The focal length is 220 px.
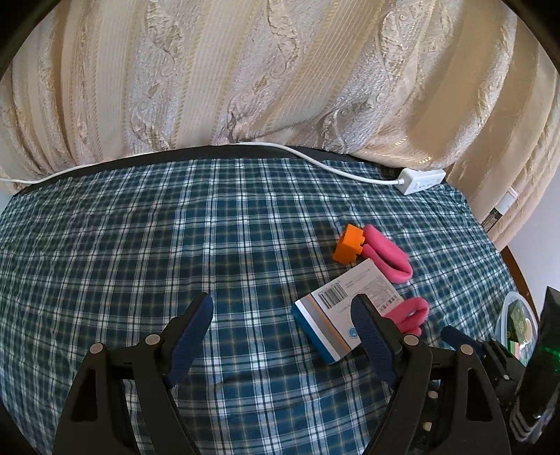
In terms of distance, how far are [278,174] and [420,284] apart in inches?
10.12

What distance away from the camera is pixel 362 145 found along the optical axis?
0.335 m

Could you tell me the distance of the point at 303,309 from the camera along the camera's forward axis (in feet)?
0.563

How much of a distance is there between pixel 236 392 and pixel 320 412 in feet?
0.233

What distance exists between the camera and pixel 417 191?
1.204 ft

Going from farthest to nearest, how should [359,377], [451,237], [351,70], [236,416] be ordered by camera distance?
[451,237]
[351,70]
[359,377]
[236,416]

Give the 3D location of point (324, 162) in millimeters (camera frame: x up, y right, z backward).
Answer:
(133, 79, -365)

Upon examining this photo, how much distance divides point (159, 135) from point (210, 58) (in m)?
0.160

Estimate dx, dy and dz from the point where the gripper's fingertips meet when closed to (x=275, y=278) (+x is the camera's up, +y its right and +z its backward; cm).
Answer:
(-0.6, -0.4, -7.9)

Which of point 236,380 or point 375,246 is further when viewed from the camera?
point 375,246

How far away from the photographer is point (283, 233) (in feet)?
0.811

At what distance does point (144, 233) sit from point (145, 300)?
0.086 m

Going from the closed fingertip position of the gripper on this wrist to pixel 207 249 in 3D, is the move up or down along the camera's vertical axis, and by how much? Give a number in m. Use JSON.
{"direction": "up", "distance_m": 0.022}

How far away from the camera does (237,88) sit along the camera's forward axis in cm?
26.1

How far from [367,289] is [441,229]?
0.800 ft

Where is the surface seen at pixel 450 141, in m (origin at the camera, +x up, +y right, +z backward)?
(0.172, 0.309, -0.270)

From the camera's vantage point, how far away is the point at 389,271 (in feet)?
0.717

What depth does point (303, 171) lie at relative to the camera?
0.339 metres

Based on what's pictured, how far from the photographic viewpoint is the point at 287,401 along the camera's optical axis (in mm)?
136

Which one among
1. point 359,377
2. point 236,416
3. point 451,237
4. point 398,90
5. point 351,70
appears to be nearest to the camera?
point 236,416

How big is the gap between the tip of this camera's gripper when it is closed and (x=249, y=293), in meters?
0.073

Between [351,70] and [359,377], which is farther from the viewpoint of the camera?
[351,70]

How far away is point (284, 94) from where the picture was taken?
10.87 inches

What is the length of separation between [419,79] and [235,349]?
518 millimetres

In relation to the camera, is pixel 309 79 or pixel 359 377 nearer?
pixel 359 377

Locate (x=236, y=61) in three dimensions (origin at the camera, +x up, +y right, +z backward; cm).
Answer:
(25.0, -6.3, -22.8)

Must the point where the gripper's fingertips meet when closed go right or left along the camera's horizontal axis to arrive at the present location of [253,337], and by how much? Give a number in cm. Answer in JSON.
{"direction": "left", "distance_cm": 2.3}
